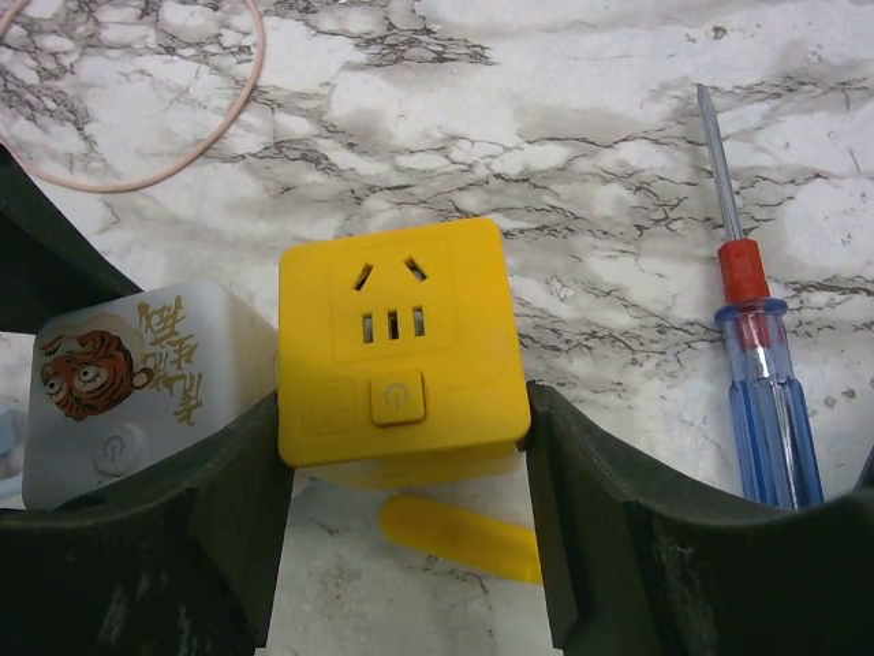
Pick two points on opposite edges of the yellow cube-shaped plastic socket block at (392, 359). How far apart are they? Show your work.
Physical size: about 5.7 cm
Endpoints: (278, 376), (516, 341)
Size in the image = sqrt((516 - 278)^2 + (376 - 341)^2) = 241 px
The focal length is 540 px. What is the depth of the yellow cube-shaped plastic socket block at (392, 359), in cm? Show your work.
Distance from the camera = focal length * physical size / size in the image = 540 * 5.7 / 241 = 12.8 cm
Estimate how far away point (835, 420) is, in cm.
19.3
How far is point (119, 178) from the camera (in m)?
0.26
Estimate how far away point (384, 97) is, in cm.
25.4
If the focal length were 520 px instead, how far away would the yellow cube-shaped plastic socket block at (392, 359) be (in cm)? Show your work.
Distance from the camera = focal length * physical size / size in the image = 520 * 5.7 / 241 = 12.3 cm
